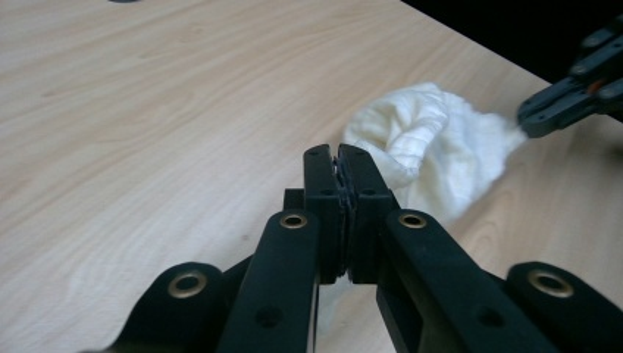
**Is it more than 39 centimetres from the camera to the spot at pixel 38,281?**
no

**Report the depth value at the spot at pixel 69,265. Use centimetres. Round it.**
Roughly 17 centimetres from the viewpoint.

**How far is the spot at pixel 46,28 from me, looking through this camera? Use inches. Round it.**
Its depth is about 11 inches.

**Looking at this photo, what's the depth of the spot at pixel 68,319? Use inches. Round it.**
Around 6 inches.

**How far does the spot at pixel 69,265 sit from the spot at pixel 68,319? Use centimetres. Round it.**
It comes to 3 centimetres.

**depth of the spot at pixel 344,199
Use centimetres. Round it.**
Close to 9 centimetres.

